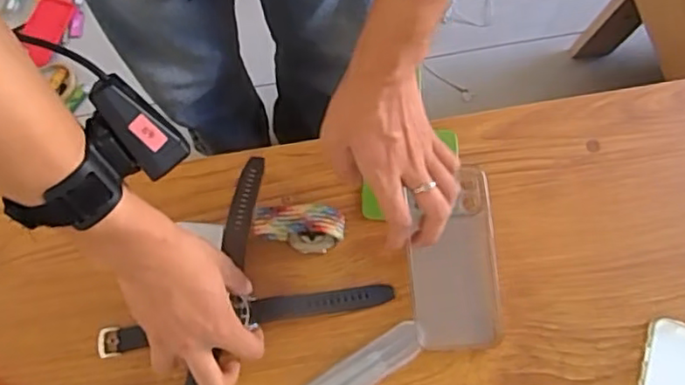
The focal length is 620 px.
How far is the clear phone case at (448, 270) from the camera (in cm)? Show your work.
Edges: (462, 168), (476, 348)
Actual size ≈ 16.1 cm
Apparent size = sqrt((476 - 462)^2 + (348 - 168)^2) = 181 px
Distance from the camera = focal length * actual size / apparent size = 620 * 16.1 / 181 = 55.1 cm
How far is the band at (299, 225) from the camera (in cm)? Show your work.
Edges: (252, 228), (345, 228)
Actual size ≈ 8.1 cm
Apparent size = 345 - 252 = 93 px
Distance from the camera = focal length * actual size / apparent size = 620 * 8.1 / 93 = 54.0 cm
